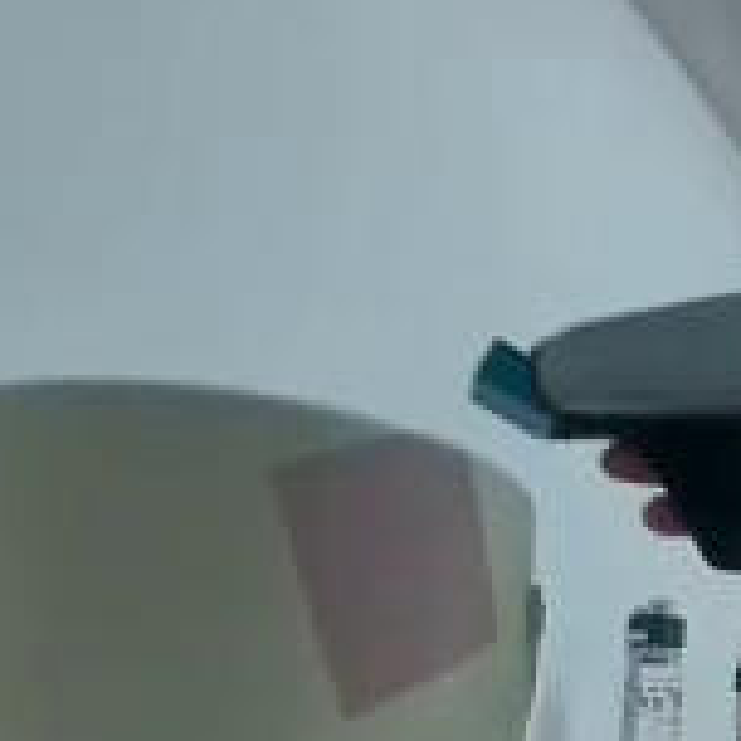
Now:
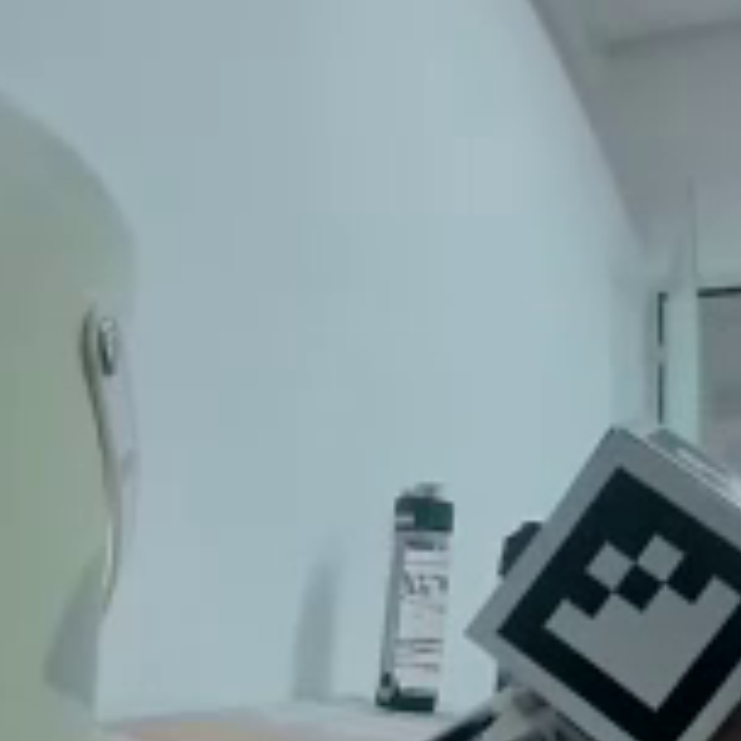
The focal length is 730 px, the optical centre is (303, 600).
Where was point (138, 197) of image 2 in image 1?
[379, 355]
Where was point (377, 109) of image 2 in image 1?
[574, 235]
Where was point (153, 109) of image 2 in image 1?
[383, 272]
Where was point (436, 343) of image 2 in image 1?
hidden
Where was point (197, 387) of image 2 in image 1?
hidden
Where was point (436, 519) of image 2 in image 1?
[668, 635]
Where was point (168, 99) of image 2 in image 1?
[395, 261]
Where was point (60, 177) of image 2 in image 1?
[522, 520]
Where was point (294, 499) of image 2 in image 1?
hidden
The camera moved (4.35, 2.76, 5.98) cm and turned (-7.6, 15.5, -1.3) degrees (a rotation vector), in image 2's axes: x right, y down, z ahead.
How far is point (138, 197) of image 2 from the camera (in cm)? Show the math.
Match in image 1: (379, 355)
Lens distortion: too large to triangulate
Depth ≈ 59.8 cm
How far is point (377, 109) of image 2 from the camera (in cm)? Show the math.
Match in image 1: (574, 235)
Lens distortion: too large to triangulate
Depth ≈ 92.0 cm
